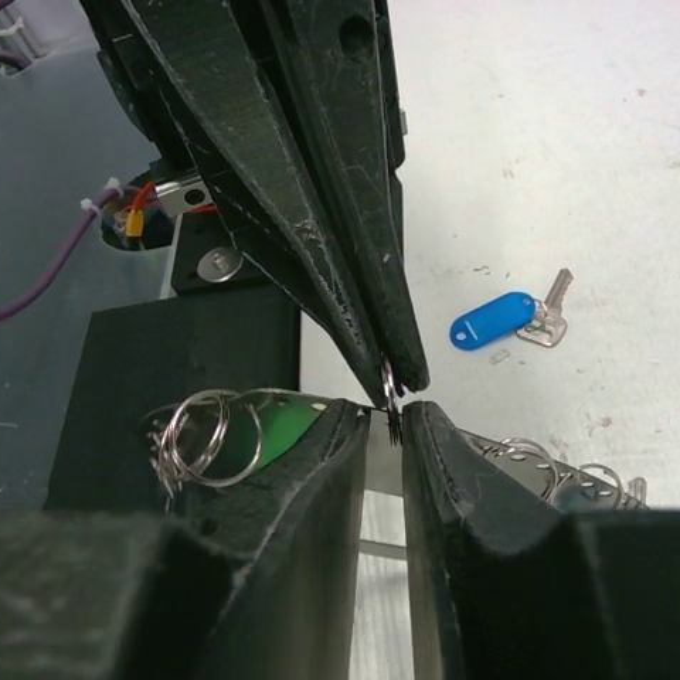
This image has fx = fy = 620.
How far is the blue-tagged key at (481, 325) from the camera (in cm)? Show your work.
True span ≈ 5.0 cm
Endpoints: (451, 340), (534, 301)
Span in the image = √((534 - 451)² + (340 - 301)²) = 92 px
Depth = focal length × true span / span in the image = 620 × 5.0 / 92 = 33.7 cm
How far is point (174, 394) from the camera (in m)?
0.344
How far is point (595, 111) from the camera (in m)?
0.425
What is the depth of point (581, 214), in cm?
37.2
